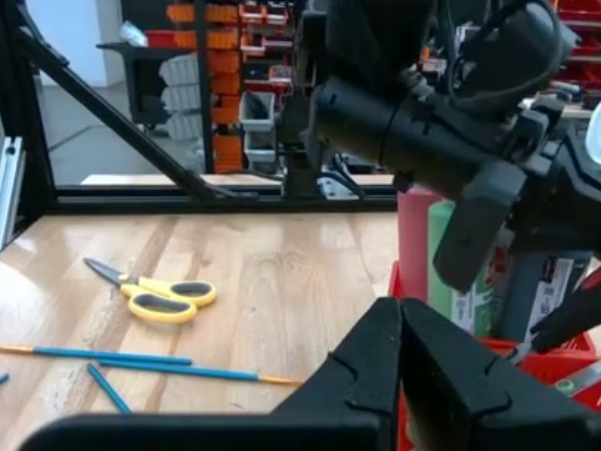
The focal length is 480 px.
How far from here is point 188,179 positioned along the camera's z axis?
0.689 m

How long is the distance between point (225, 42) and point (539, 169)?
2.470 m

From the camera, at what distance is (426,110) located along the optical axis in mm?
254

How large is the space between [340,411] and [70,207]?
0.712m

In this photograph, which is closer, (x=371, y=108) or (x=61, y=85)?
(x=371, y=108)

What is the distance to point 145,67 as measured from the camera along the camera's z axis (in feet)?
11.652

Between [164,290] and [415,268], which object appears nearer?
[415,268]

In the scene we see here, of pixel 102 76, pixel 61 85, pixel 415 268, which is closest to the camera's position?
pixel 415 268

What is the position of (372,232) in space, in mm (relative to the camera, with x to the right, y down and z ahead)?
(99, 10, 641)

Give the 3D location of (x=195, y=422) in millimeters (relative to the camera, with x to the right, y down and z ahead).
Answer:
(-8, 14, 35)

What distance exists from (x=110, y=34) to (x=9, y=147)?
13.630 ft

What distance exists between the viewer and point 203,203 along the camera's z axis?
2.293 feet

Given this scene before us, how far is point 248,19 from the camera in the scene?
240.3 centimetres

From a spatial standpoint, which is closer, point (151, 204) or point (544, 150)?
point (544, 150)

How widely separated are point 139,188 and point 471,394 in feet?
2.354

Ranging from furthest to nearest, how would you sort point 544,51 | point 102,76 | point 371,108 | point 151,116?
1. point 102,76
2. point 151,116
3. point 371,108
4. point 544,51

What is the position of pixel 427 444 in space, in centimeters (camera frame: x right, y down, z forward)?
(2.1, 3.7, 7.7)

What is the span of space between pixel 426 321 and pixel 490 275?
27.5 cm

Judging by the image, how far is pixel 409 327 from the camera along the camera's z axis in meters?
0.086

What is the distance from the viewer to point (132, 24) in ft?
12.371

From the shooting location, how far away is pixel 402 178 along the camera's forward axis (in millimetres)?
276

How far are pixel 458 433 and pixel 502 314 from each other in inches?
12.37

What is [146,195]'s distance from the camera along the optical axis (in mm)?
717
